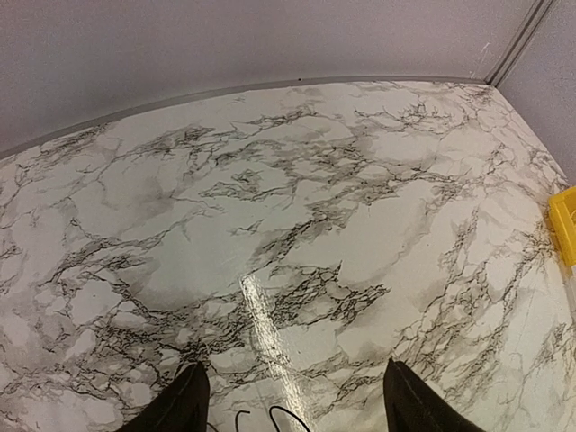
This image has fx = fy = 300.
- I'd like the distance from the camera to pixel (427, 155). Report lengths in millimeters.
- approx. 401 millimeters
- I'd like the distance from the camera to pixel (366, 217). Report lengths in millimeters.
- approx. 331 millimeters
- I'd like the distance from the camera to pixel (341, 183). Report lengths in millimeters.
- approx. 349 millimeters
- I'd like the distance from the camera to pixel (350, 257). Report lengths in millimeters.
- approx. 304 millimeters
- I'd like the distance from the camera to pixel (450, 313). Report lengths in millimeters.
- approx. 288 millimeters
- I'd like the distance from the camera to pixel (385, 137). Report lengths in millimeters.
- approx. 403 millimeters
